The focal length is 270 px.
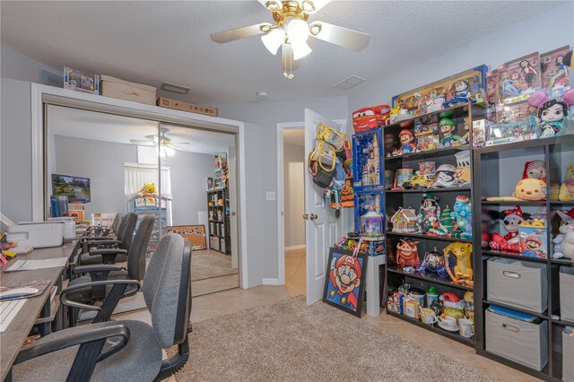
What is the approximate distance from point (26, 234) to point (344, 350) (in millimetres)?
2416

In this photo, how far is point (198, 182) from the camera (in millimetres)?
3334

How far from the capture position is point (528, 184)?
5.81 feet

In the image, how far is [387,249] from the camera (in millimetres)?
2650

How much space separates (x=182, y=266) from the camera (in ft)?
3.33

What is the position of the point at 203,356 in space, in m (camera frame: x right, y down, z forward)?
(-0.58, 1.15, 1.91)

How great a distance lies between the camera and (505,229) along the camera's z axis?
2.03 meters

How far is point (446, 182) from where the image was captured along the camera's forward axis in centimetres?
225

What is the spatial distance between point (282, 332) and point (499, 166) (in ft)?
7.07

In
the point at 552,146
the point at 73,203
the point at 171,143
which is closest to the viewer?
the point at 552,146

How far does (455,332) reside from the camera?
2.14 meters

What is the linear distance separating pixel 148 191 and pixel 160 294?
2.28 metres

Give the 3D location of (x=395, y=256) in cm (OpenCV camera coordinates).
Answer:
(107, 64, 270)

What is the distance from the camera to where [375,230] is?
2.68 m

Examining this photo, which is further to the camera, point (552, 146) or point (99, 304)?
point (99, 304)

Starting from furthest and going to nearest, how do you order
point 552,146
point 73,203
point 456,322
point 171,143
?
point 171,143, point 73,203, point 456,322, point 552,146

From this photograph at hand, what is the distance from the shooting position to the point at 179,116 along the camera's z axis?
3027 mm

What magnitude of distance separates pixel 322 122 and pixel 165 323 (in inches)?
97.2

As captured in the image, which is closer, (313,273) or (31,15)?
(31,15)

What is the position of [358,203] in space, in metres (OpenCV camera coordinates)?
(0.79, 0.13, 3.03)

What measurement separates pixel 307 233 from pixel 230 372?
1.36m

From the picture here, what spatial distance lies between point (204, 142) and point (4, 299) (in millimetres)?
2587

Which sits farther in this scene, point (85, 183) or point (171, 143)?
point (171, 143)
